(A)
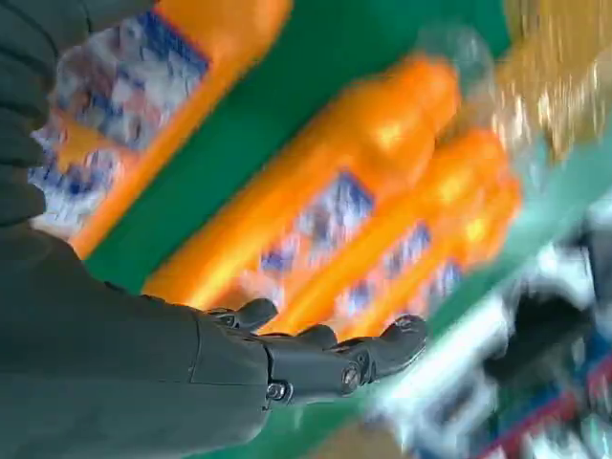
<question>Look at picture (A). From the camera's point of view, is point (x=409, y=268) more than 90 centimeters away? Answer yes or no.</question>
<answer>No.</answer>
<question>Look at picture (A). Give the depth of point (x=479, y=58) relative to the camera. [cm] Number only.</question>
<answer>29.9</answer>
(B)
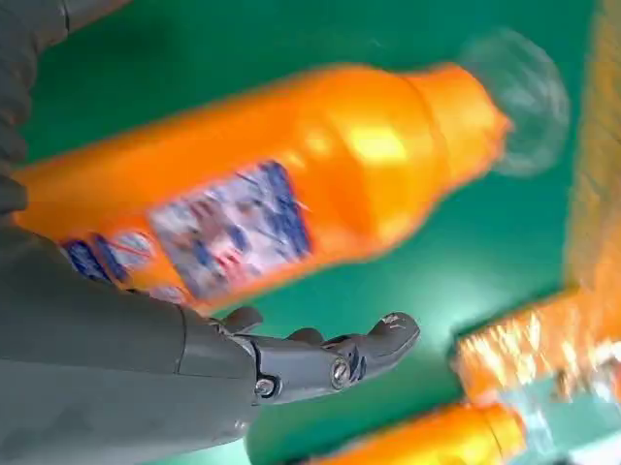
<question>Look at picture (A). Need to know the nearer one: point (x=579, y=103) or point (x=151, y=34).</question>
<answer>point (x=151, y=34)</answer>
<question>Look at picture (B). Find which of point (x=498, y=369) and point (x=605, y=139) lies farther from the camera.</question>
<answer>point (x=498, y=369)</answer>
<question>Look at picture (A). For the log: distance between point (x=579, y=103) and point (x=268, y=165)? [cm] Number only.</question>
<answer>32.5</answer>
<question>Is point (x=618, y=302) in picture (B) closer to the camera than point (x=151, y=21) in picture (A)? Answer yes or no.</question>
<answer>No.</answer>
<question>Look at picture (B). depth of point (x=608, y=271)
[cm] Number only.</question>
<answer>32.9</answer>
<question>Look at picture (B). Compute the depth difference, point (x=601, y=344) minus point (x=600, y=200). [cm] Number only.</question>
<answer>9.4</answer>
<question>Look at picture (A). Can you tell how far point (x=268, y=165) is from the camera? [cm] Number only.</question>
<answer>30.0</answer>
